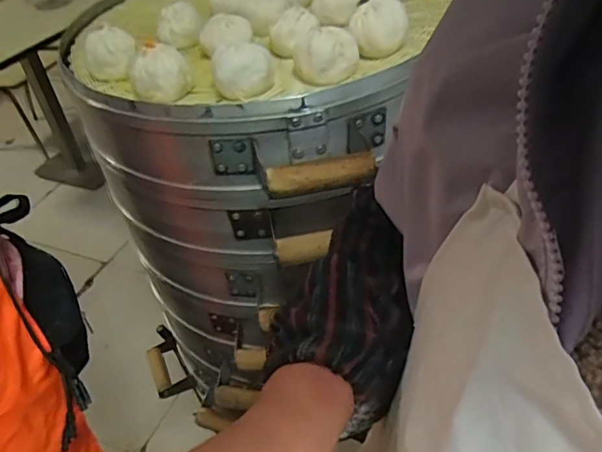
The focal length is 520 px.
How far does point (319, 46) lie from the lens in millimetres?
537

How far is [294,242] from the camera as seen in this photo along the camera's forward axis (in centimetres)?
54.8

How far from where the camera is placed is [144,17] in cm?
76.4

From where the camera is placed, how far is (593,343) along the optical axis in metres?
0.176

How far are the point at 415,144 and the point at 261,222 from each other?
377mm

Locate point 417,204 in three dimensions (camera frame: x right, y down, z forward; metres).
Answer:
(0.056, -0.010, 0.252)

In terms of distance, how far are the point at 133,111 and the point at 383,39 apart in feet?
0.924

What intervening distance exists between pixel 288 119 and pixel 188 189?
147 millimetres

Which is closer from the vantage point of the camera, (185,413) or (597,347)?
(597,347)

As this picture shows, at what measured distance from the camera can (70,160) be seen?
2.310 m

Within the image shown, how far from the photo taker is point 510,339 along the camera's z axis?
0.175 meters

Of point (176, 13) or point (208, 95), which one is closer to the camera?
point (208, 95)

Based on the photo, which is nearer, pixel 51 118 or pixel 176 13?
pixel 176 13

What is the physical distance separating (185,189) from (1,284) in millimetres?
222

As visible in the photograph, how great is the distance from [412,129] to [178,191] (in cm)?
40.2

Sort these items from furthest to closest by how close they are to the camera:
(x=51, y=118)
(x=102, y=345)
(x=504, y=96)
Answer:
(x=51, y=118) → (x=102, y=345) → (x=504, y=96)

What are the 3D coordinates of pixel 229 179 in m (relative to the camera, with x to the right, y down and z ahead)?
(-0.077, -0.050, 0.563)

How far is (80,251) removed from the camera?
6.362 ft

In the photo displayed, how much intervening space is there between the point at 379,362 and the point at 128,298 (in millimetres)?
1678

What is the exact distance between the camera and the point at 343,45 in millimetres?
548

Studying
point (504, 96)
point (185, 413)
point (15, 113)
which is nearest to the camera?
point (504, 96)

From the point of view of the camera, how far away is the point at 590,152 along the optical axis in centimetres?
16.6

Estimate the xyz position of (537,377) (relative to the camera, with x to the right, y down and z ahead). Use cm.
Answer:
(7.4, 4.7, 16.4)
